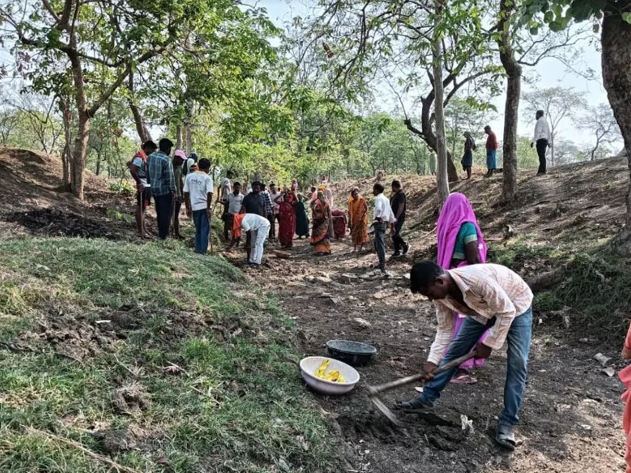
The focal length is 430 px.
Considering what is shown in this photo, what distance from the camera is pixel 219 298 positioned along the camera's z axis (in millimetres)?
4590

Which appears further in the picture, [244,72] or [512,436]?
[244,72]

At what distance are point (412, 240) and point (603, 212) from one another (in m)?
4.58

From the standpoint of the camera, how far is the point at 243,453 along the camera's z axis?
2.40m

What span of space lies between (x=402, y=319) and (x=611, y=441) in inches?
125

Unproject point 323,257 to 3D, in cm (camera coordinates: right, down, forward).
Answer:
(20, 53, 1078)

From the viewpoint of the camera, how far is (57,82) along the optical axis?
337 inches

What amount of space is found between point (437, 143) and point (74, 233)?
730 centimetres

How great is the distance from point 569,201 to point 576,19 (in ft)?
20.7

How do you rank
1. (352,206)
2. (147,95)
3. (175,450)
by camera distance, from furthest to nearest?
1. (352,206)
2. (147,95)
3. (175,450)

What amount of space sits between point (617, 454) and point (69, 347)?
368 centimetres

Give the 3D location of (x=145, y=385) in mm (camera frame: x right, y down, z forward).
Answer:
(-1048, 918, 2698)

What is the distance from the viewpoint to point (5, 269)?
3.52m

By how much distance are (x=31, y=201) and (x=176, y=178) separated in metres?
2.86

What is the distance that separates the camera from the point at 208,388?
2.88 m

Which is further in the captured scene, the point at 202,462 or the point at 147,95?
the point at 147,95

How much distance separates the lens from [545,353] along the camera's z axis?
4710 mm

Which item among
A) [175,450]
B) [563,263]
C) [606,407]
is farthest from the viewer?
[563,263]

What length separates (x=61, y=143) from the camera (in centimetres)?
2768

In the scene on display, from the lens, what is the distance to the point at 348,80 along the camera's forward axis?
719 cm

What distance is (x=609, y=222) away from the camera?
21.8ft

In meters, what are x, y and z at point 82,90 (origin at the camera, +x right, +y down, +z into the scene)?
(-4.81, -3.03, 9.11)

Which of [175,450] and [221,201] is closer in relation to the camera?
[175,450]
